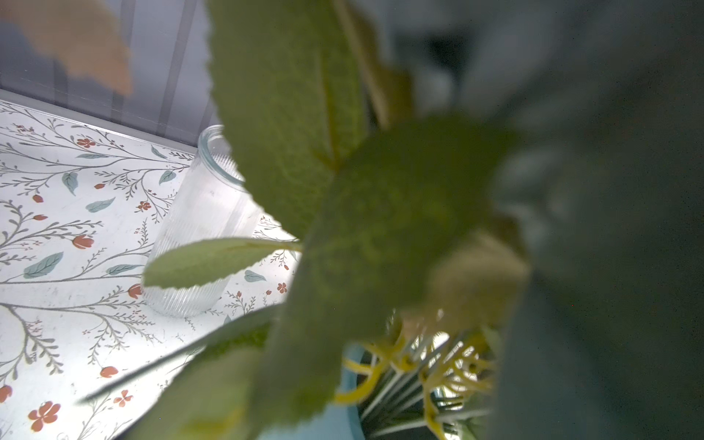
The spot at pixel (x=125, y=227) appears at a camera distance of two hundred ninety-eight millimetres.
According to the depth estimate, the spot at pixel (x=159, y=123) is four hundred fifteen millimetres from the camera.
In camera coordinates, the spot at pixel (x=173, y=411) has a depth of sixty-eight millimetres.
